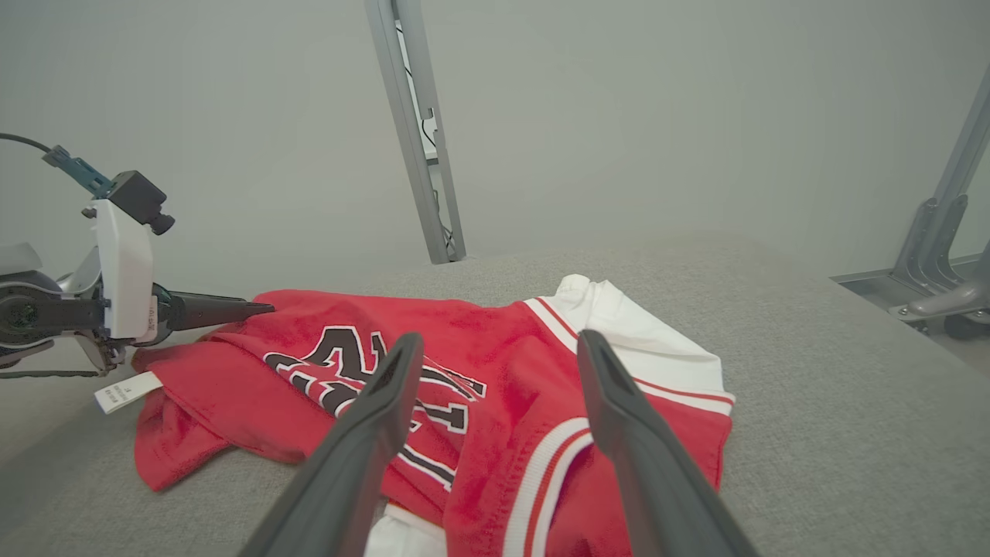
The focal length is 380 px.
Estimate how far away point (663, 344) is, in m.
0.236
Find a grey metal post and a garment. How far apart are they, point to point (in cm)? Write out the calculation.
Grey metal post: at (418, 155), depth ≈ 63.0 cm
Garment: at (217, 403), depth ≈ 22.4 cm
Difference in the image plane ≈ 31.4 cm
Depth difference = 63.0 - 22.4 = 40.6 cm
Total distance = √(difference in the image plane² + depth difference²) = √(31.4² + 40.6²) = 51.3 cm
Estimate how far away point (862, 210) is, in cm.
70.2
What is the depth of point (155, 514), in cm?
18.6
